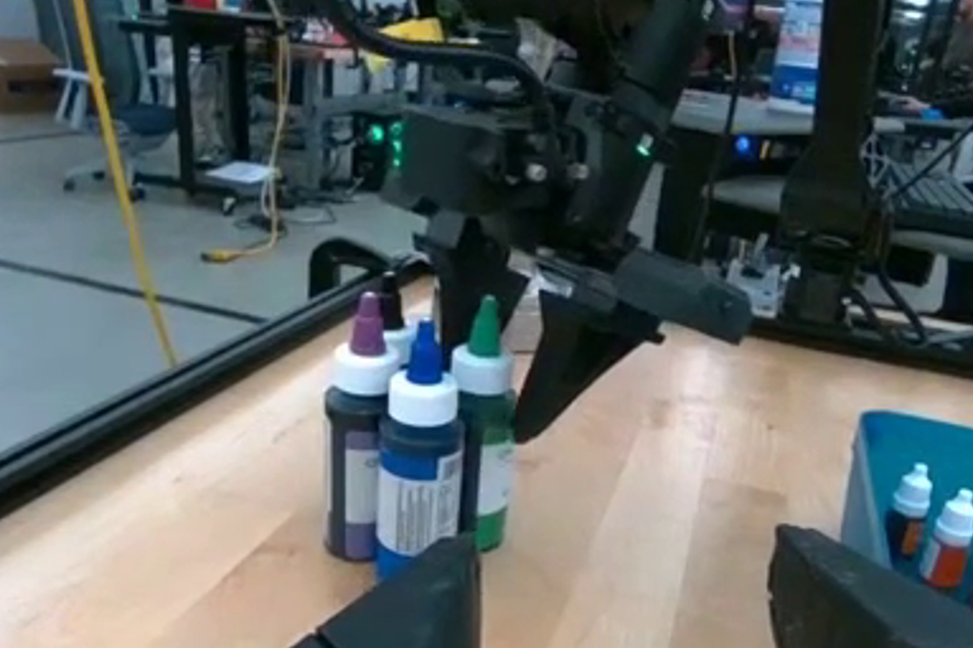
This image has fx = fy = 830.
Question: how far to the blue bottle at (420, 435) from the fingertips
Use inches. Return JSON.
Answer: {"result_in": 8.7}

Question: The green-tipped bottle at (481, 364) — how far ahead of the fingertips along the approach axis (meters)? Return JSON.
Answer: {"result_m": 0.229}

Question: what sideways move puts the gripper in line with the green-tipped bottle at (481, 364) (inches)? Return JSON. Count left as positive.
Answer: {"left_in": 1.4}

